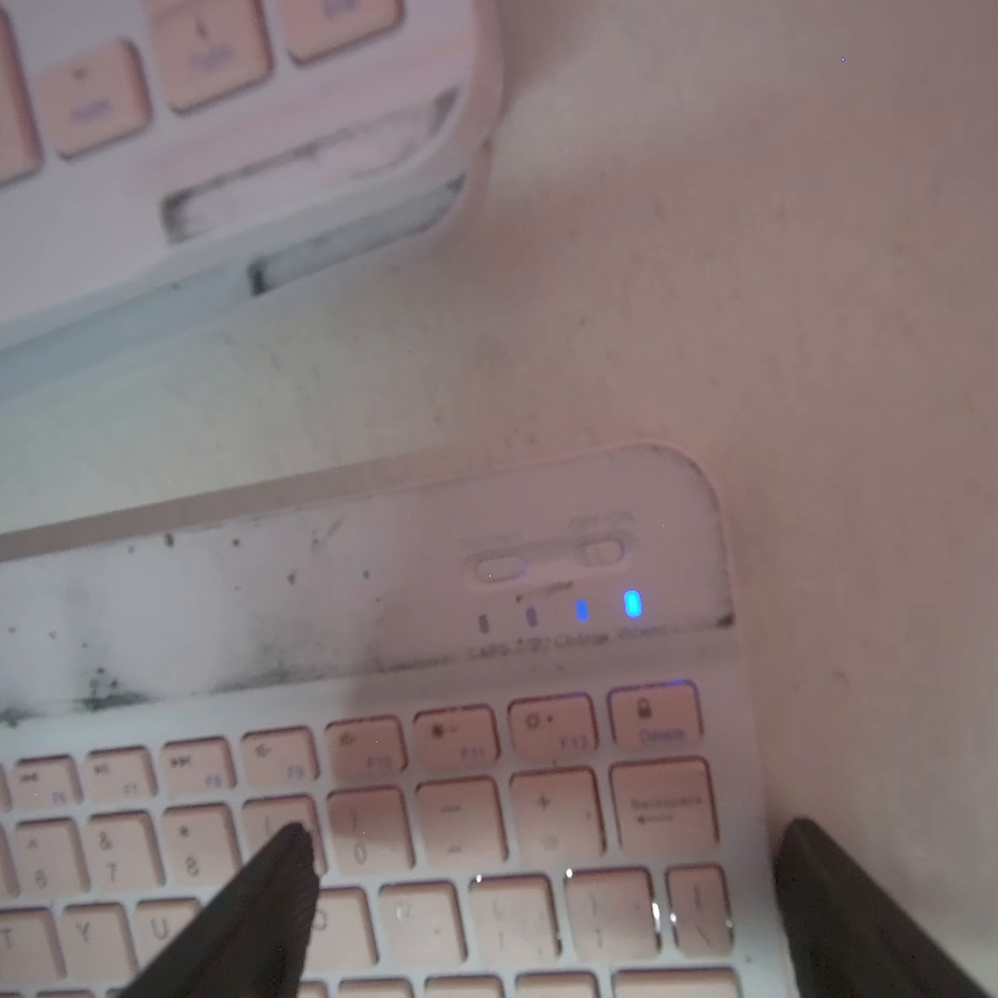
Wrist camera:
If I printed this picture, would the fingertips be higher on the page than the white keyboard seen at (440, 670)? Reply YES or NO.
NO
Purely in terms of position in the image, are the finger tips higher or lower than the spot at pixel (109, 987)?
higher
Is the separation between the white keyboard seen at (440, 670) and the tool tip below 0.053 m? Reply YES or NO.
YES
